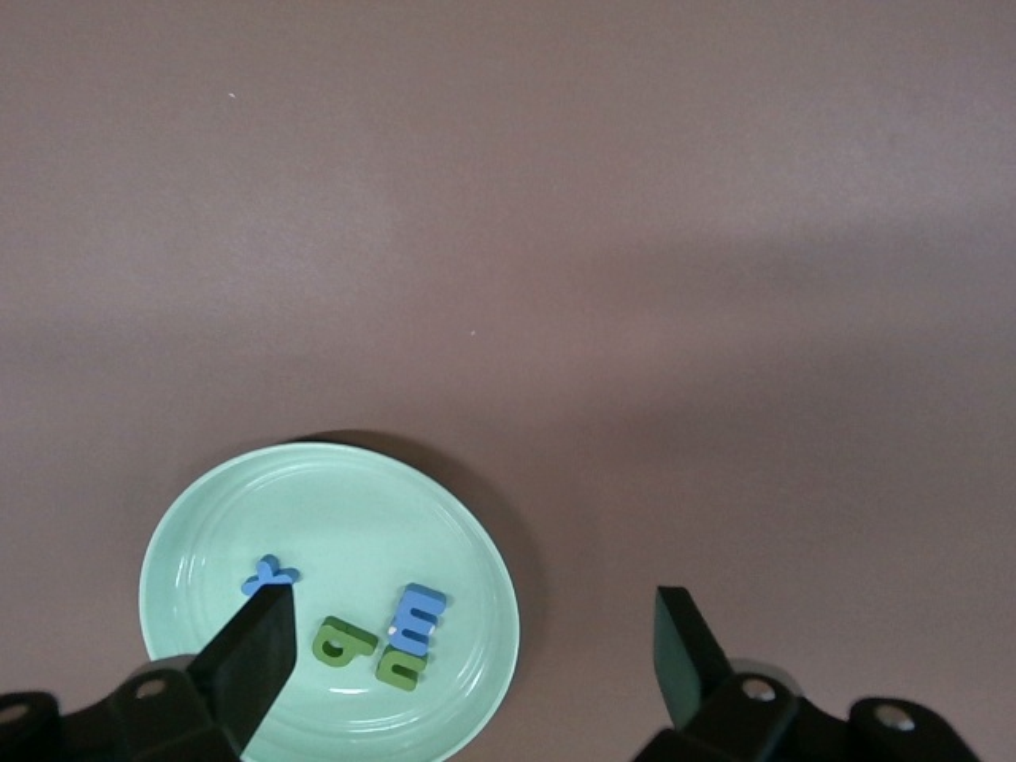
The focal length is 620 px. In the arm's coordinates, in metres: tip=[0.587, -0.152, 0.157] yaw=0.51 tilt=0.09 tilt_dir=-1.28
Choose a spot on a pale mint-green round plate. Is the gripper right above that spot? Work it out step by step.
Pale mint-green round plate: pixel (369, 527)
Where the gripper would land: (499, 451)
Error right in the picture ≈ -0.070 m
Error up in the picture ≈ -0.040 m
Picture right, in the arm's axes = (cos(yaw), sin(yaw)) = (cos(0.51), sin(0.51)) = (0.873, 0.488)
Picture up, in the arm's axes = (-sin(yaw), cos(yaw)) = (-0.488, 0.873)
Move = error right × picture right + error up × picture up = -0.070 × (0.873, 0.488) + (-0.040) × (-0.488, 0.873) = (-0.042, -0.069) m
Goal = tip + move = (0.587, -0.152) + (-0.042, -0.069) = (0.545, -0.221) m
Length of the move = √((-0.042)² + (-0.069)²) = 0.081 m
Lined up (within 0.02 m)? 0.081 ≥ 0.02, so no
